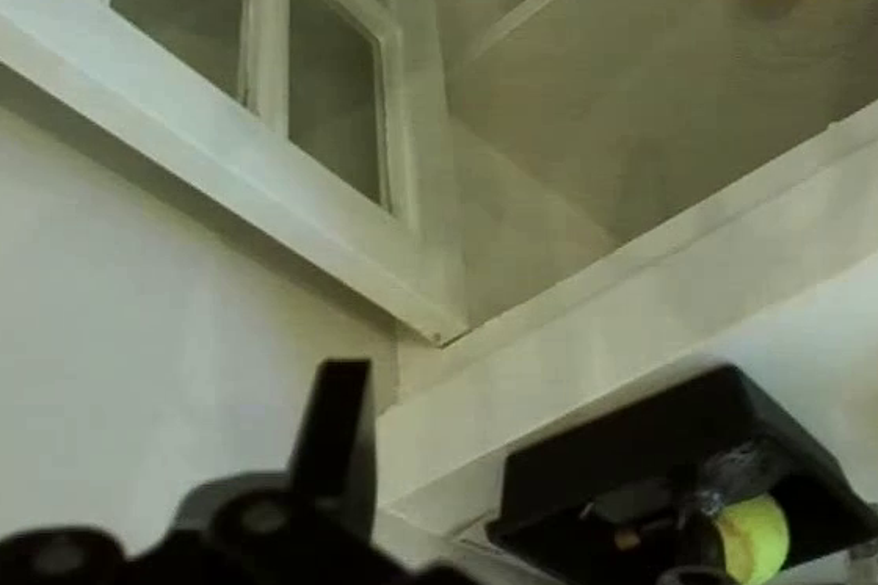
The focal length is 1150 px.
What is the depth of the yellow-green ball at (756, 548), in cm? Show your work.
True size ≈ 5.0 cm
Edges: (744, 499), (765, 584)
Size in the image = √((765 − 744)² + (584 − 499)²) = 88 px
Depth = focal length × true size ÷ size in the image = 1150 × 5.0 ÷ 88 = 65.3 cm
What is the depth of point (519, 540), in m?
0.681
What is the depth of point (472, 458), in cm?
67.4
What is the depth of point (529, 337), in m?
0.693
